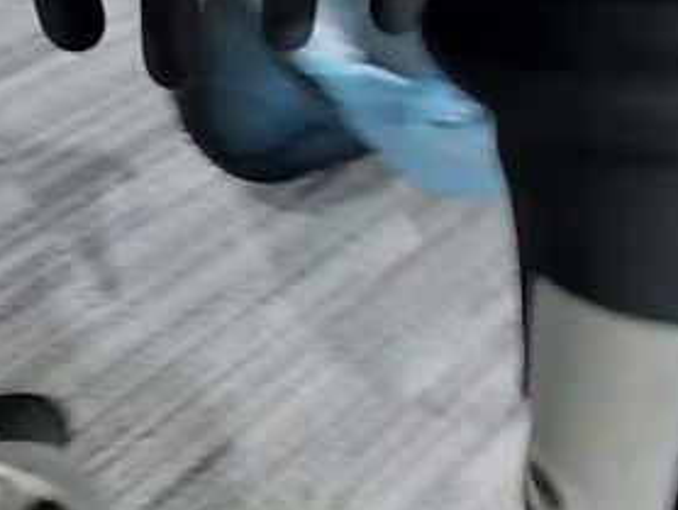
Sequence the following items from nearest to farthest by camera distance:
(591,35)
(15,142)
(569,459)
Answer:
(591,35)
(569,459)
(15,142)

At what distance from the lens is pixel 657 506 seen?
0.069 m

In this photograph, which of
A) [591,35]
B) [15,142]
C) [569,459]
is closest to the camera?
[591,35]

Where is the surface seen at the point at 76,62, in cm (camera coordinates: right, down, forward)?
(-20.5, -15.2, 54.6)

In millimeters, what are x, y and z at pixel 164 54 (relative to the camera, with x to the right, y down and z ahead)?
(-47, -55, 193)

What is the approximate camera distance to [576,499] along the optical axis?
0.247 ft

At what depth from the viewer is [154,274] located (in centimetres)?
55.8

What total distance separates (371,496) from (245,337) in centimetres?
16.6

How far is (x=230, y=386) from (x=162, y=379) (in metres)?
0.055

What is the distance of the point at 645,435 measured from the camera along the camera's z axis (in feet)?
0.223

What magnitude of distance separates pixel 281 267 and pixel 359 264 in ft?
0.237

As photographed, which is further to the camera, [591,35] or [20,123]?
[20,123]

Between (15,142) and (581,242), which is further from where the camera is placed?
(15,142)

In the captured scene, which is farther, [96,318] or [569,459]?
[96,318]

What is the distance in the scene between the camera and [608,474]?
0.234 feet

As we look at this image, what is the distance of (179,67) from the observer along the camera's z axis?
0.199 m

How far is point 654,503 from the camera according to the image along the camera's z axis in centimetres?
6.9

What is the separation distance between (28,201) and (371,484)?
354 millimetres

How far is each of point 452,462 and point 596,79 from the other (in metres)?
0.635

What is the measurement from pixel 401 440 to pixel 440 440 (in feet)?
0.125

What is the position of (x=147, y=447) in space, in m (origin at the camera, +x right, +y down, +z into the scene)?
(-0.142, 0.141, 0.544)

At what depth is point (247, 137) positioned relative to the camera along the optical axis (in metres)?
0.565

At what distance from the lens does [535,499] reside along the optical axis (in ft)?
0.275
